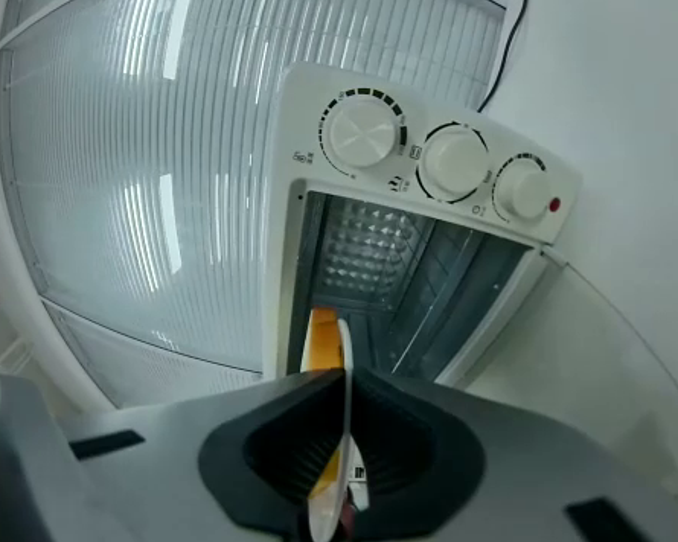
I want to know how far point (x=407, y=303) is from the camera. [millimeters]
Measured from the camera, point (x=407, y=303) is 460 mm away.
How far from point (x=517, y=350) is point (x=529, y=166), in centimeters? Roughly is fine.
The vector from point (x=529, y=166) to point (x=517, y=350) has a length of 19 cm.
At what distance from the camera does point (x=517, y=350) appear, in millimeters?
The camera is separated from point (x=517, y=350) by 211 mm.
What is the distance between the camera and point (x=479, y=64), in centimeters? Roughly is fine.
Seen from the camera, point (x=479, y=64) lies at a depth of 28 cm.
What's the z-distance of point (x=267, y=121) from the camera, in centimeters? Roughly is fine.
The range from the camera to point (x=267, y=121) is 36 cm.
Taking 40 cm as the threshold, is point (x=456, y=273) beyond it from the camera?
Nope
